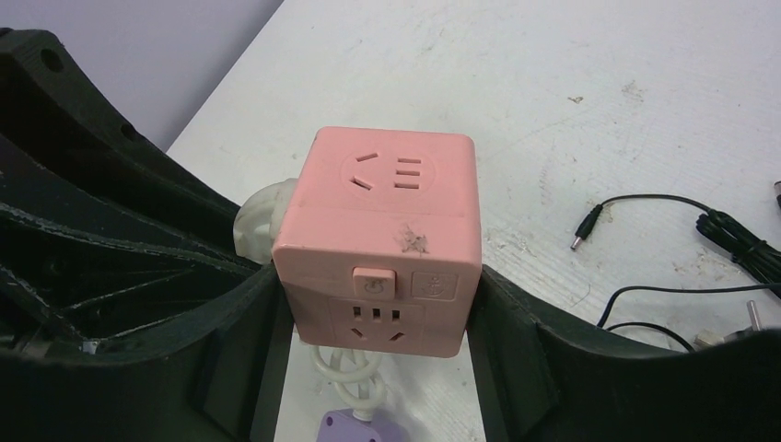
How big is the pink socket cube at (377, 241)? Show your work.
Actual size ≈ 7.7 cm
Opposite edges: (371, 350), (385, 130)
Size in pixels = √((385 - 371)² + (350 - 130)²) = 220 px
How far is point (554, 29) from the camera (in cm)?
34.5
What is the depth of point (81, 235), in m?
0.125
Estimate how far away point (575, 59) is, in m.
0.326
